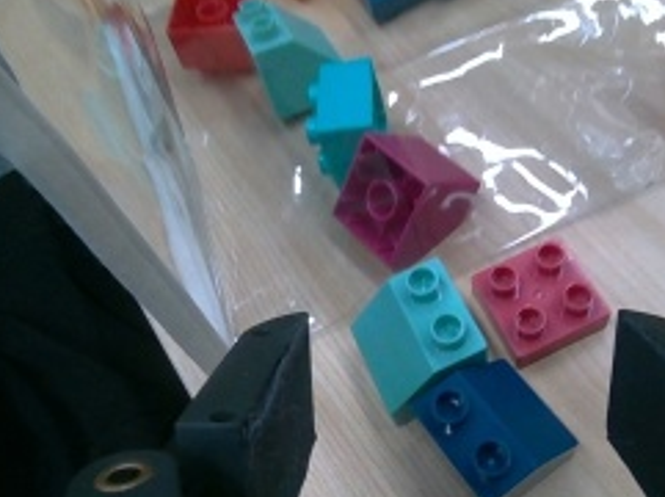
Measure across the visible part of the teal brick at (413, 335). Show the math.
True size ≈ 3.1 cm
Edges: (386, 286), (439, 380)
Size in pixels = √((439 − 386)² + (380 − 286)²) = 108 px
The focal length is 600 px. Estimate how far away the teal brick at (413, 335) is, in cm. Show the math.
Depth = focal length × true size ÷ size in pixels = 600 × 3.1 ÷ 108 = 17.2 cm
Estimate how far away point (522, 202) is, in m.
0.208
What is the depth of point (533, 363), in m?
0.182
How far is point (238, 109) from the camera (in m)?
0.246
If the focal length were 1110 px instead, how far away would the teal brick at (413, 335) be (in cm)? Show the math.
Depth = focal length × true size ÷ size in pixels = 1110 × 3.1 ÷ 108 = 31.9 cm
